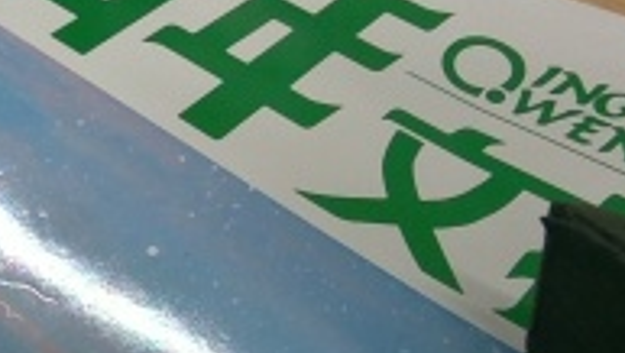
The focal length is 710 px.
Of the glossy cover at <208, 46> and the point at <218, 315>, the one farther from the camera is the glossy cover at <208, 46>.
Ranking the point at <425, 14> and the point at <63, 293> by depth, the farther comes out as the point at <425, 14>.
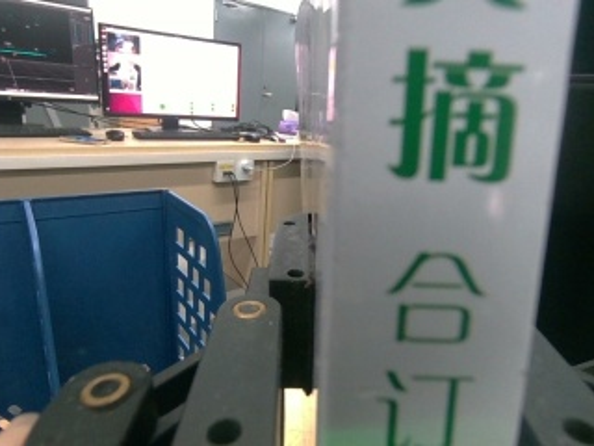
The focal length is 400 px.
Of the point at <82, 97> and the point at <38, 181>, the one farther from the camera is the point at <82, 97>.
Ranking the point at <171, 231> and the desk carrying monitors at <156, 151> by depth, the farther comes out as the desk carrying monitors at <156, 151>.
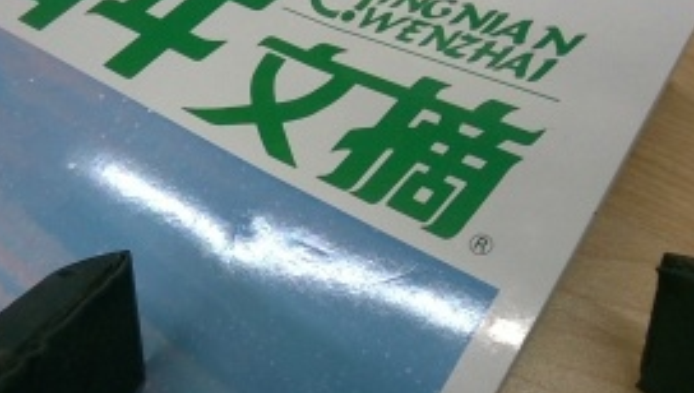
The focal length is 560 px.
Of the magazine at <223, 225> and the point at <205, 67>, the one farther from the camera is the point at <205, 67>.
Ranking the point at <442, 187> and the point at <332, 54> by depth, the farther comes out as the point at <332, 54>.
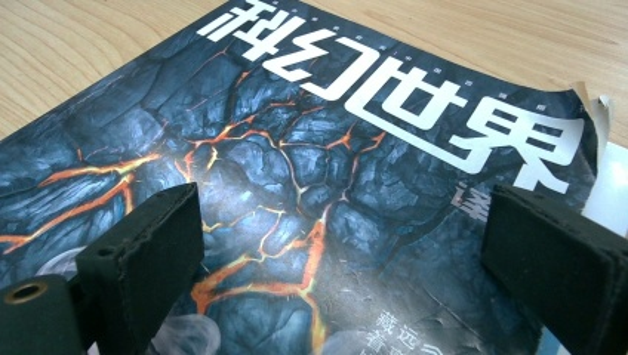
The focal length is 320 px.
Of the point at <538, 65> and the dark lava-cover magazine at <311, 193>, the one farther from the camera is the point at <538, 65>.
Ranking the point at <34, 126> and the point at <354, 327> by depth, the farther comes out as the point at <34, 126>.
